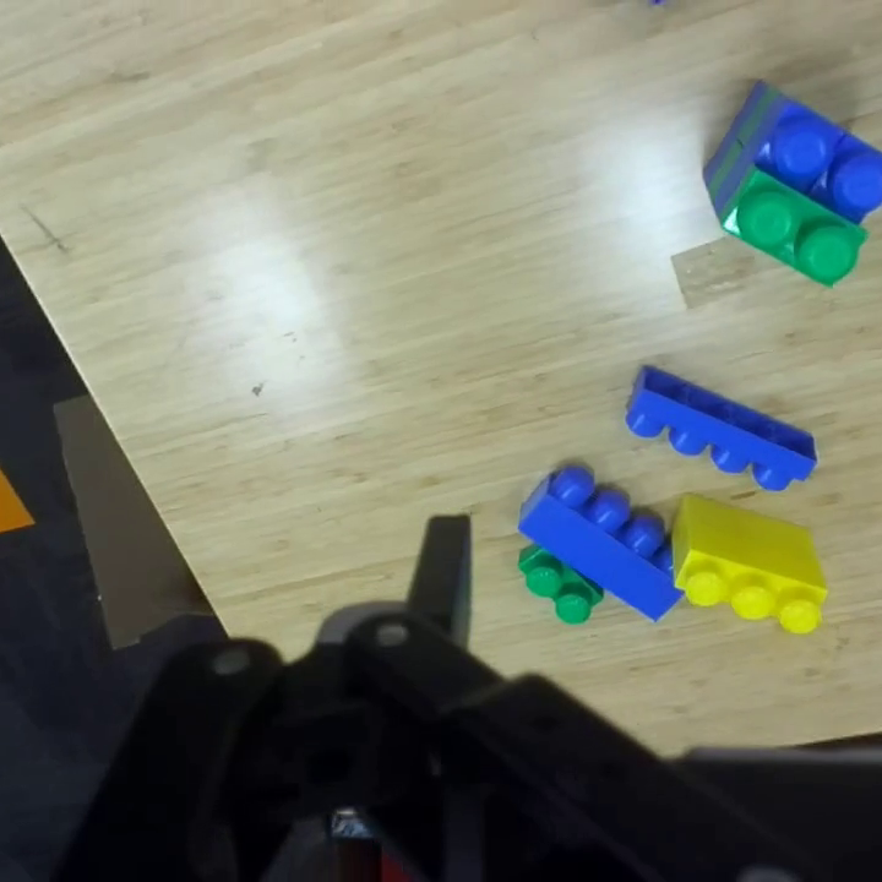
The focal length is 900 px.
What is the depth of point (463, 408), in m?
0.63
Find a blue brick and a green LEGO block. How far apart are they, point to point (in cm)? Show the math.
Blue brick: pixel (762, 445), depth: about 59.2 cm
Green LEGO block: pixel (555, 583), depth: about 64.9 cm
Gap across the image: about 16.9 cm
Depth gap = 64.9 - 59.2 = 5.7 cm
Straight-line distance = sqrt(gap across the image^2 + depth gap^2) = sqrt(16.9^2 + 5.7^2) = 17.8 cm
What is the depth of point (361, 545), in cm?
69.3
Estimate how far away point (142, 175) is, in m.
0.58
